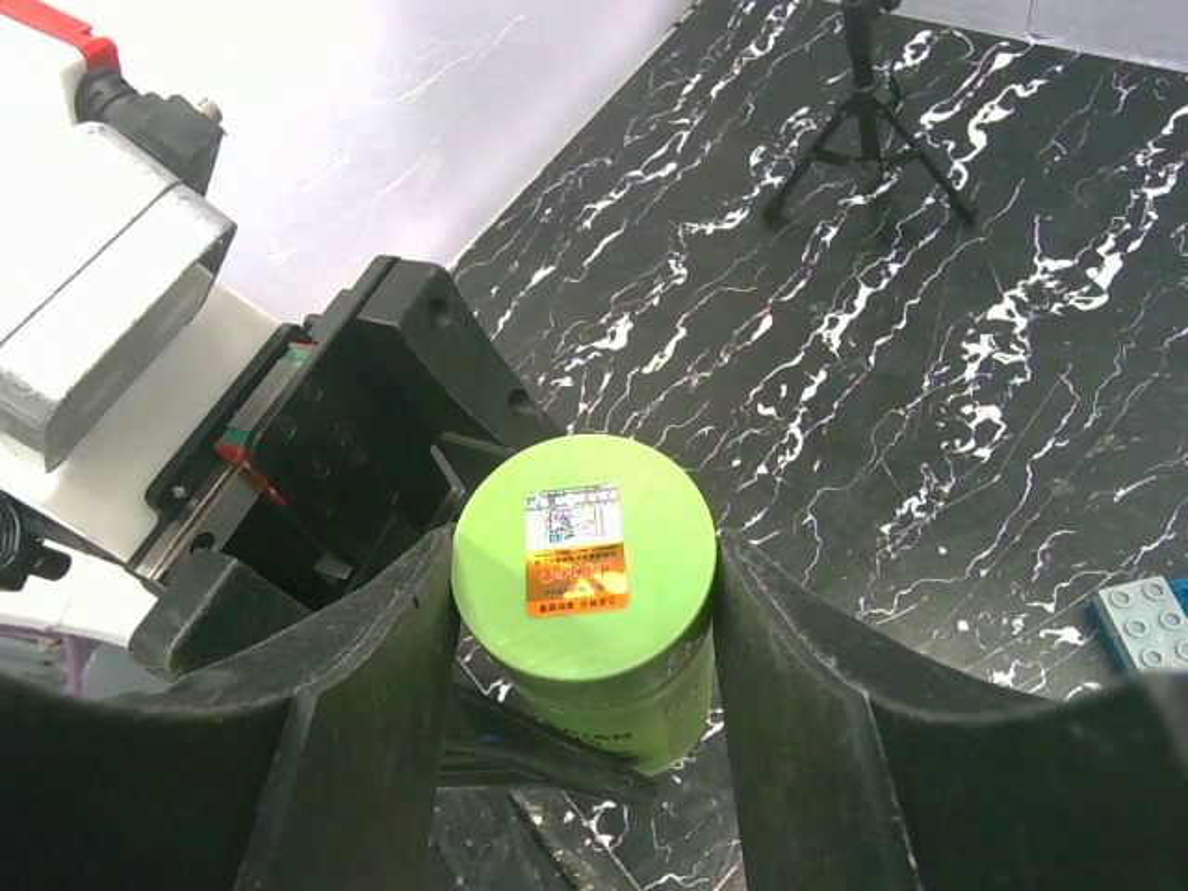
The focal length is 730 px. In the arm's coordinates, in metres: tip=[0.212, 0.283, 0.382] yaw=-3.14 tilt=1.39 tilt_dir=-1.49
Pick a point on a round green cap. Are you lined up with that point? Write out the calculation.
Round green cap: pixel (617, 481)
Where the gripper would land if lowered straight down: (587, 549)
Error right in the image ~ 0.011 m
Error up in the image ~ 0.008 m
Image right, in the arm's axes = (cos(yaw), sin(yaw)) = (cos(-3.14), sin(-3.14)) = (-1.000, -0.002)
Image up, in the arm's axes = (-sin(yaw), cos(yaw)) = (0.002, -1.000)
Move = error right * image right + error up * image up = 0.011 * (-1.000, -0.002) + 0.008 * (0.002, -1.000) = (-0.011, -0.008) m
New position = tip + move = (0.212, 0.283) + (-0.011, -0.008) = (0.201, 0.275) m
Length of the move = sqrt((-0.011)**2 + (-0.008)**2) = 0.014 m
Lined up (within 0.02 m)? 0.014 < 0.02, so yes
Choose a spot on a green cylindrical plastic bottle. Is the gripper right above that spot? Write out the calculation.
Green cylindrical plastic bottle: pixel (583, 542)
Where the gripper would land if lowered straight down: (587, 549)
Error right in the image ~ 0.006 m
Error up in the image ~ -0.005 m
Image right, in the arm's axes = (cos(yaw), sin(yaw)) = (cos(-3.14), sin(-3.14)) = (-1.000, -0.002)
Image up, in the arm's axes = (-sin(yaw), cos(yaw)) = (0.002, -1.000)
Move = error right * image right + error up * image up = 0.006 * (-1.000, -0.002) + (-0.005) * (0.002, -1.000) = (-0.006, 0.005) m
New position = tip + move = (0.212, 0.283) + (-0.006, 0.005) = (0.206, 0.288) m
Length of the move = sqrt((-0.006)**2 + 0.005**2) = 0.008 m
Lined up (within 0.02 m)? 0.008 < 0.02, so yes
